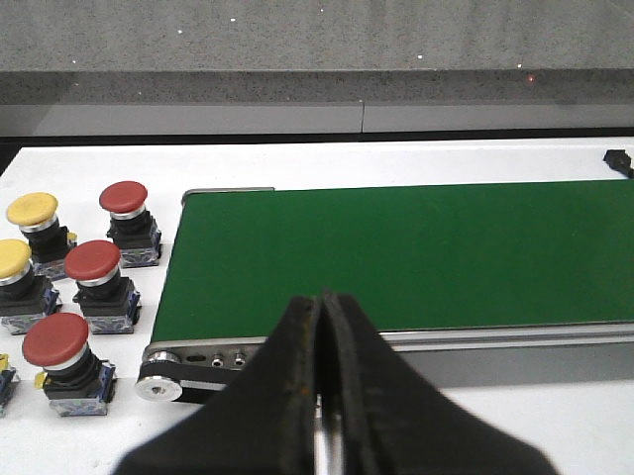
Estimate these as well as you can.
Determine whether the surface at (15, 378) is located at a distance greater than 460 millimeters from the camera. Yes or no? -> no
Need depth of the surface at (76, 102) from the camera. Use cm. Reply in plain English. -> The depth of the surface at (76, 102) is 56.3 centimeters.
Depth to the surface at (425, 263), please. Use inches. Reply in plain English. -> The surface at (425, 263) appears at a camera distance of 14.0 inches.
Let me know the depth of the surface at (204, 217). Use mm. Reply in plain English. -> The range from the camera to the surface at (204, 217) is 394 millimeters.
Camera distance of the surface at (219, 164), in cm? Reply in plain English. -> The surface at (219, 164) sits 56.7 centimeters from the camera.
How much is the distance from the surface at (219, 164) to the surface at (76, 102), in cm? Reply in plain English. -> distance from the surface at (219, 164) to the surface at (76, 102) is roughly 17.7 centimeters
